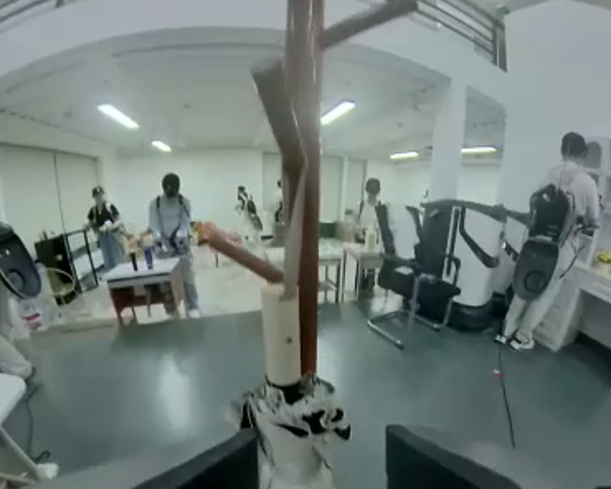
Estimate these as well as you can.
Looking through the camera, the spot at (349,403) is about 46.1 inches away.
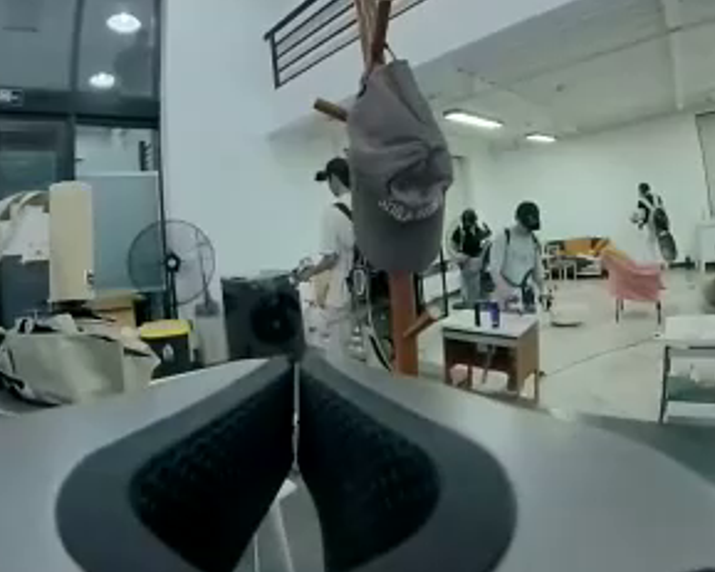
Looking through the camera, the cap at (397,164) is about 14.5 inches away.
